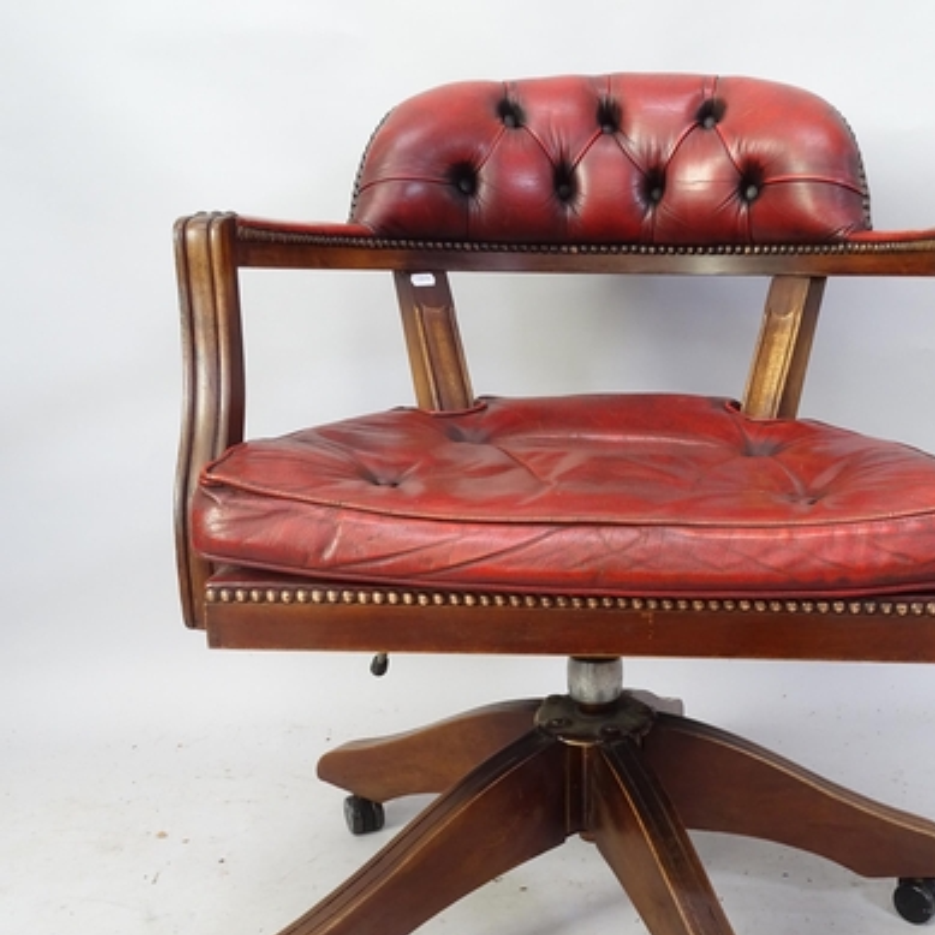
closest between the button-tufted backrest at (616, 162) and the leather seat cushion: leather seat cushion
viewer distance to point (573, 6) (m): 1.88
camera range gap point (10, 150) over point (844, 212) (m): 0.29
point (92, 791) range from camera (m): 1.78
